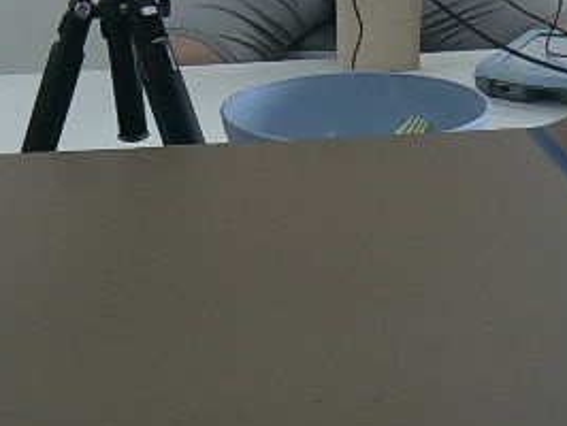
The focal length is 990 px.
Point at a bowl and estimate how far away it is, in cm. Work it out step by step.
Pixel: (318, 105)
Opposite edges: (222, 111), (483, 97)
Span in pixels = sqrt((483 - 222)^2 + (111 - 97)^2) = 261 px
Physical span: about 19.6 cm
Depth = focal length * physical span / span in pixels = 990 * 19.6 / 261 = 74.3 cm
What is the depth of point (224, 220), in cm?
52.6
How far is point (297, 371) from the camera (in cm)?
38.4
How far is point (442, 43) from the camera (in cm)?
143.7
